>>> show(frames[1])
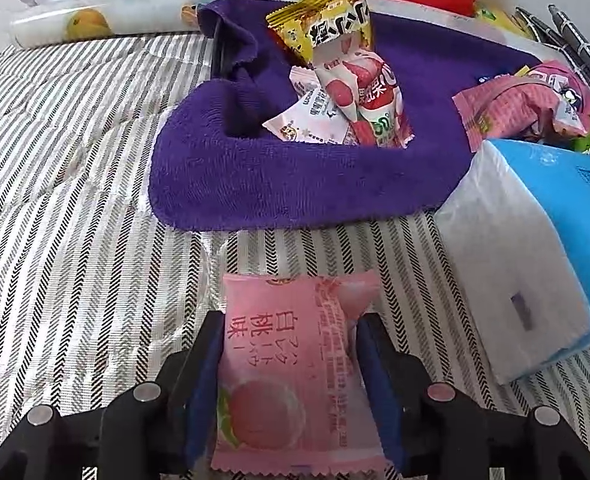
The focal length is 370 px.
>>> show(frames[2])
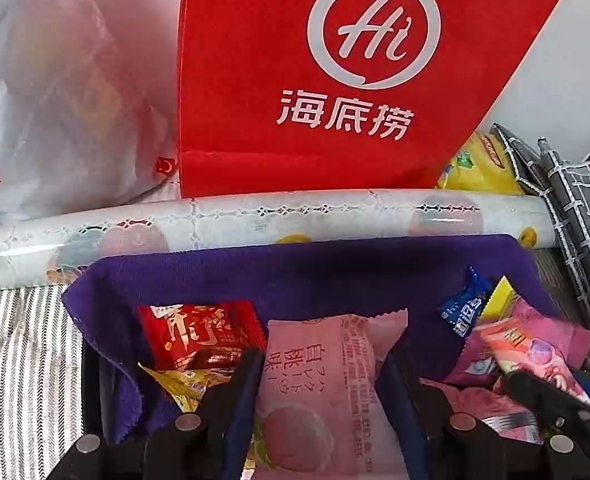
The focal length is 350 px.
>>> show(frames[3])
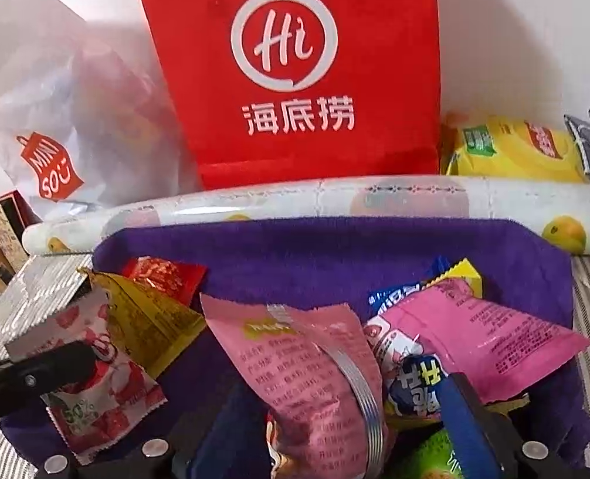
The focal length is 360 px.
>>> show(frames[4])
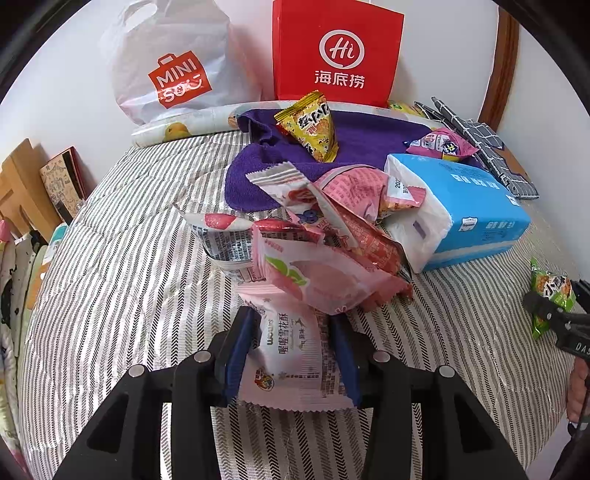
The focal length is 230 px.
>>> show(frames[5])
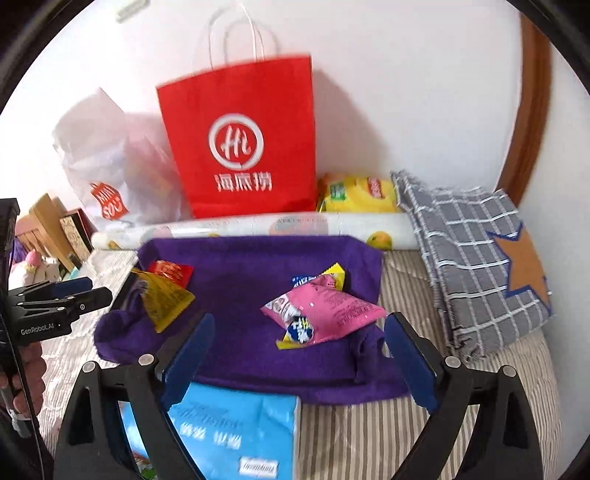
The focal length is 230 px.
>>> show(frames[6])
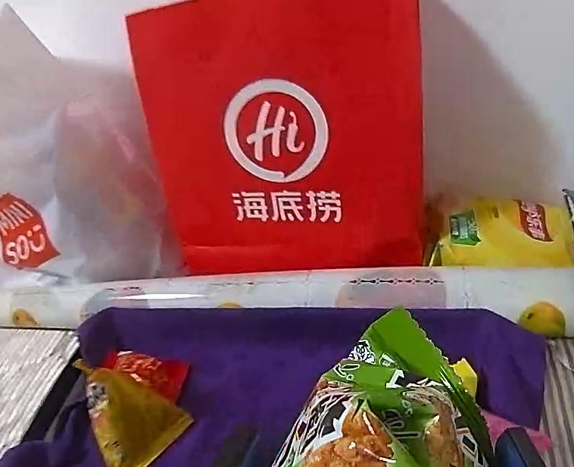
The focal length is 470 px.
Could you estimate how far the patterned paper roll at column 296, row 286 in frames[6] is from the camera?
36.1 centimeters
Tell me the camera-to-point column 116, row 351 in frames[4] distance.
10.1 centimeters
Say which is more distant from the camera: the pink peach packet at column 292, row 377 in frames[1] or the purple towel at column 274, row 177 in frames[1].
The purple towel
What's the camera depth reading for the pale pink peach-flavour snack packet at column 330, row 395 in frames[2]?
9.7 centimeters
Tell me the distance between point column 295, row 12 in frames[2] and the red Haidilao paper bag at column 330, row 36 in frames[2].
2.6 centimeters
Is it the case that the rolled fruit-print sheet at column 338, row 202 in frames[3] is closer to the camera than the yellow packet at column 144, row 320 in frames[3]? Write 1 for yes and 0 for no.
0
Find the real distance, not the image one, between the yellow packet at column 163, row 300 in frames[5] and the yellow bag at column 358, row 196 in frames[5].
33.2 centimeters
